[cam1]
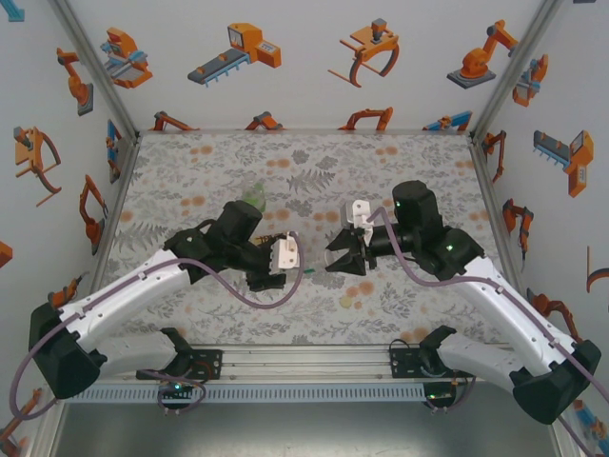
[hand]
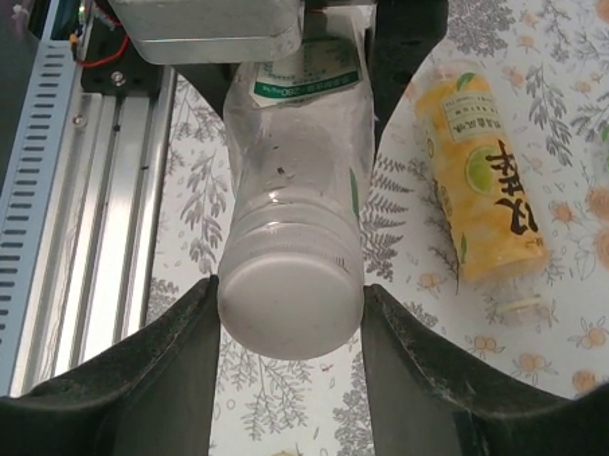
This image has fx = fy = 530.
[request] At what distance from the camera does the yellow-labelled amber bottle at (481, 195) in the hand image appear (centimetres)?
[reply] 38.2
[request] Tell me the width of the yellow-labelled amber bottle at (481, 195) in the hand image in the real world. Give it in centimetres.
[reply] 5.9
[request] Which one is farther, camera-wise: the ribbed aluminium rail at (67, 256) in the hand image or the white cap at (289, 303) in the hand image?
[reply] ribbed aluminium rail
